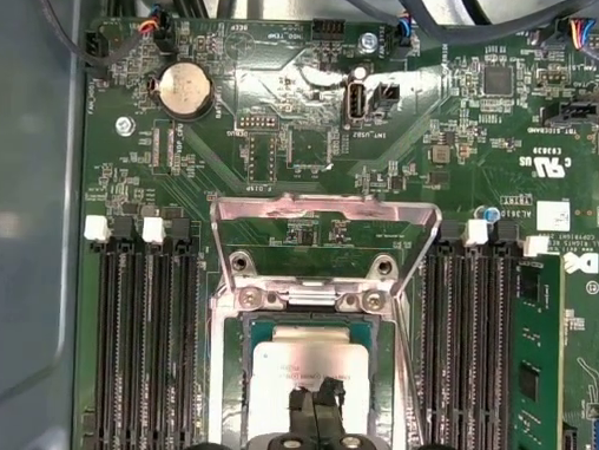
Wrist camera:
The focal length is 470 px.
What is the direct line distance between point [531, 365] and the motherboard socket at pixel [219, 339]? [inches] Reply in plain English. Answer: In the real scene, point [531, 365] and the motherboard socket at pixel [219, 339] are separated by 4.5 in, point to point.
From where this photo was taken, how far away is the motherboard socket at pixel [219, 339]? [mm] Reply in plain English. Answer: The distance from the camera to the motherboard socket at pixel [219, 339] is 179 mm.
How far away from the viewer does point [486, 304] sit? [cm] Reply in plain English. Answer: Point [486, 304] appears at a camera distance of 18.1 cm.
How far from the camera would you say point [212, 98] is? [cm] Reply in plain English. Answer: From the viewpoint of this photo, point [212, 98] is 18.2 cm away.
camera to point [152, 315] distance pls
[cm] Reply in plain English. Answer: Point [152, 315] sits 17.8 cm from the camera.
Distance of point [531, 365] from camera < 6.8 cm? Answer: Nope.
